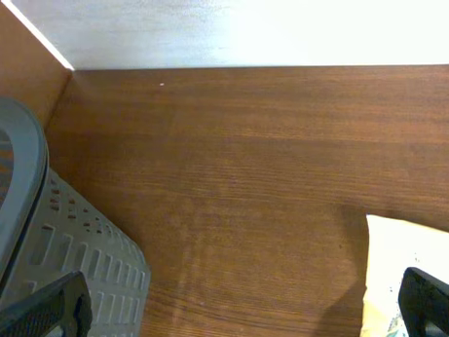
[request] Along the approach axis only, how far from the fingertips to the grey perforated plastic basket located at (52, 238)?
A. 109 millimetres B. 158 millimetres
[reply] A.
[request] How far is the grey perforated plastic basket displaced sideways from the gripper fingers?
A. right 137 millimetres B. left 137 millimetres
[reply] B.
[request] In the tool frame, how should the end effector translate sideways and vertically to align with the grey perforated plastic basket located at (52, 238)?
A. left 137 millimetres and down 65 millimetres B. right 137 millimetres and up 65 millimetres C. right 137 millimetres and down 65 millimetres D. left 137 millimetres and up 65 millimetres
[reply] A.
